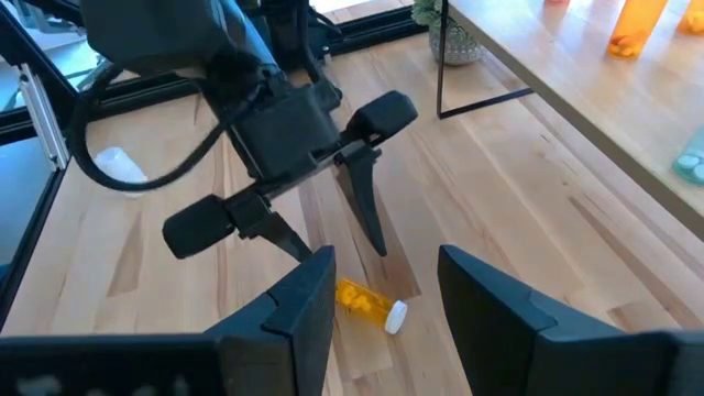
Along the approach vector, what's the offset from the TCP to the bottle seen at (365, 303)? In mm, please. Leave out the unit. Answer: 162
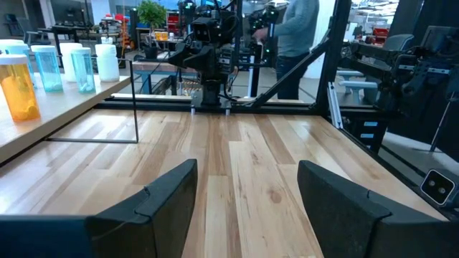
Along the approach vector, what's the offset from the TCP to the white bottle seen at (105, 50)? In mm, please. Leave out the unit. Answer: 326
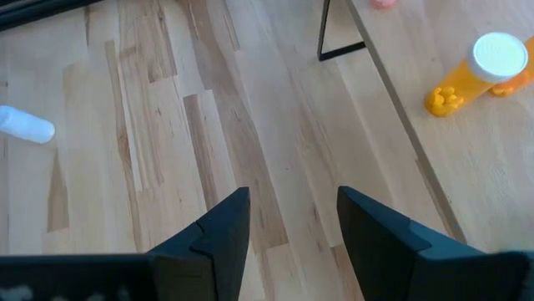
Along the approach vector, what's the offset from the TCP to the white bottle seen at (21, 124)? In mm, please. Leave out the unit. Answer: 229
